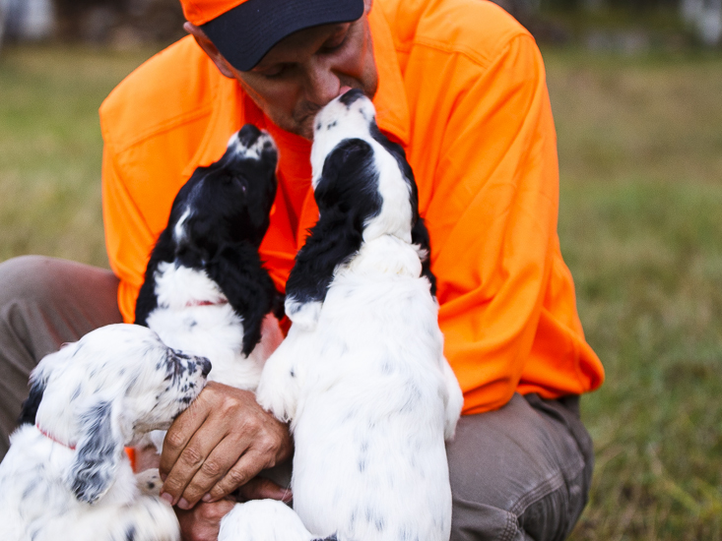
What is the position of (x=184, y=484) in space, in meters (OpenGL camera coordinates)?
(-0.37, -0.45, -2.16)

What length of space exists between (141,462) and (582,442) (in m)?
1.03

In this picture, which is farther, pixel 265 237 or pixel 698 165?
pixel 698 165

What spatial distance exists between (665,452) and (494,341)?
5.46 ft

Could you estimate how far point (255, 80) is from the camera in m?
2.26

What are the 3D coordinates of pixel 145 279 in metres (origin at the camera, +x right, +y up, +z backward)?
(-0.52, -0.02, -2.45)

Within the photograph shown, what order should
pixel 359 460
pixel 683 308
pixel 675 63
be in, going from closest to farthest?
pixel 359 460 < pixel 683 308 < pixel 675 63

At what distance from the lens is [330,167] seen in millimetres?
2295

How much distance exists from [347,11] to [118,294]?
37.9 inches

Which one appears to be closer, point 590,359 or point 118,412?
point 118,412

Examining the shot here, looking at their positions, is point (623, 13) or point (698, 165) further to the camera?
point (623, 13)

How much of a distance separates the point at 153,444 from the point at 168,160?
27.4 inches

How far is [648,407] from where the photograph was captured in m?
3.95

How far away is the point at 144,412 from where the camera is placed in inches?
84.1

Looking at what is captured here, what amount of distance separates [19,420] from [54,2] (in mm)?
20909

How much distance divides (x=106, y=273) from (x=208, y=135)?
0.47 metres

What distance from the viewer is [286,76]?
2.26m

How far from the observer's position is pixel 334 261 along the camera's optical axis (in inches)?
90.7

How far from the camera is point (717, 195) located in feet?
24.6

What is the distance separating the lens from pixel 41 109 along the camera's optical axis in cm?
975

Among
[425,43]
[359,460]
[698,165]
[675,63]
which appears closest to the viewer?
[359,460]

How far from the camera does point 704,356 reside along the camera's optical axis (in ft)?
14.6

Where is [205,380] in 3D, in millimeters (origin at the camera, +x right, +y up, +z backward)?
(-343, -242, -2251)
